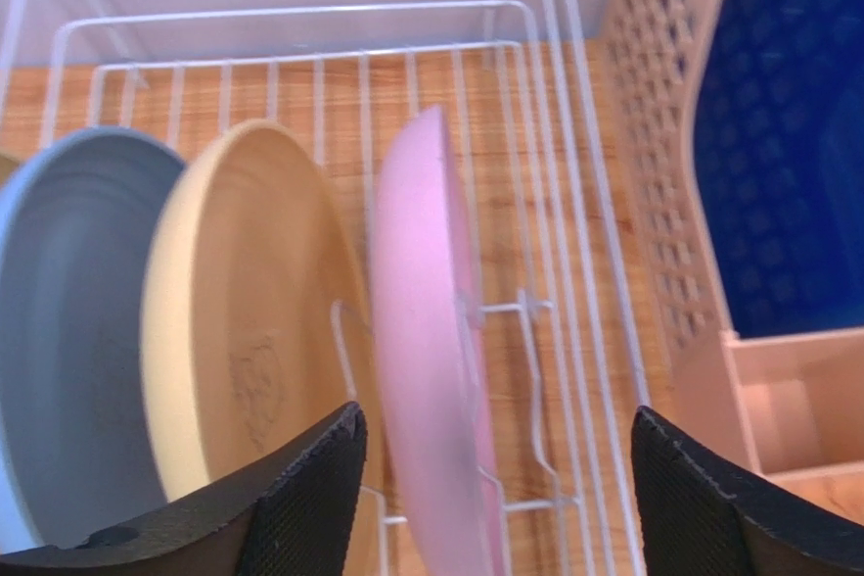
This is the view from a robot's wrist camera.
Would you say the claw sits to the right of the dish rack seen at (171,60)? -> yes
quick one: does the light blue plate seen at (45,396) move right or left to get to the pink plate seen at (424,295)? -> right
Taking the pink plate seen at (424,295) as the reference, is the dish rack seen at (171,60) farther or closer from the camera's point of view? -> farther
